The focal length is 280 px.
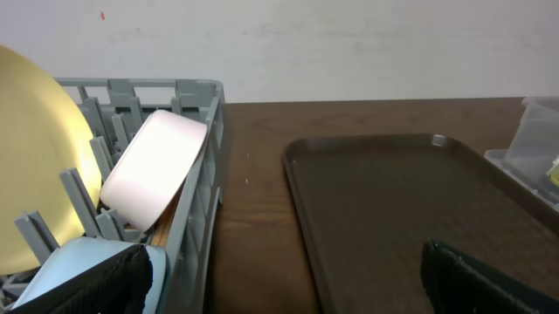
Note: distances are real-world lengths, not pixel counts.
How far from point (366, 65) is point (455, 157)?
261 mm

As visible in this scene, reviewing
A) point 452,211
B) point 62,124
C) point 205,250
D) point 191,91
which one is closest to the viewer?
point 205,250

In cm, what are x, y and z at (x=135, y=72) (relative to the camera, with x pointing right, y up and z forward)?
(-27.9, 16.4, 54.3)

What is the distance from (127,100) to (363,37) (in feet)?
1.458

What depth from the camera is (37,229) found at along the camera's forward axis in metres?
0.205

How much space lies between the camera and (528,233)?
1.046 feet

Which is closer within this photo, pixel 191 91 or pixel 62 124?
pixel 62 124

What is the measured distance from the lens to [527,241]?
0.309m

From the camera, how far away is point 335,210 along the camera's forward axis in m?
0.340

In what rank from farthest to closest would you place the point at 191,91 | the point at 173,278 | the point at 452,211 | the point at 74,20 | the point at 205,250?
the point at 74,20
the point at 191,91
the point at 452,211
the point at 205,250
the point at 173,278

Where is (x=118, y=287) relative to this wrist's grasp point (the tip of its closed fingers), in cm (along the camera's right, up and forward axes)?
(-4.3, -0.1, -1.9)

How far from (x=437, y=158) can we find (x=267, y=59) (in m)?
0.355

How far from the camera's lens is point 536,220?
13.23 inches

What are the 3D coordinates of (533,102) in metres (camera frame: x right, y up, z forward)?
(0.341, 0.075, 0.379)

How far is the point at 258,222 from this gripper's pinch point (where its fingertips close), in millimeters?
233

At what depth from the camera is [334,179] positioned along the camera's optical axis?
0.392 meters

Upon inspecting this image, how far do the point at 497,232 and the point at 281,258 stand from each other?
0.814ft

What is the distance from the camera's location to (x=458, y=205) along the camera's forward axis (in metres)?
0.354

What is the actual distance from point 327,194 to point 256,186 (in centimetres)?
9.3

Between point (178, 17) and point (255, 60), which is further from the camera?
point (255, 60)

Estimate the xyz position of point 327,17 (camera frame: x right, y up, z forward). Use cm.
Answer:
(8.9, 26.5, 53.3)

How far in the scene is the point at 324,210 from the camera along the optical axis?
34.0cm

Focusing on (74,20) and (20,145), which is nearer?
(20,145)

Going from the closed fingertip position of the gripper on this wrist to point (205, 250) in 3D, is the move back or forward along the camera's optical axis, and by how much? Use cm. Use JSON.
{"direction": "forward", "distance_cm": 14.9}

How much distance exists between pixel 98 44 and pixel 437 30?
2.139 feet

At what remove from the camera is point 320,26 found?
540mm

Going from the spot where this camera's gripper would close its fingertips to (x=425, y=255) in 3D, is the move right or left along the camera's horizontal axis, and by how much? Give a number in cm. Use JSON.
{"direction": "right", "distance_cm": 4.8}
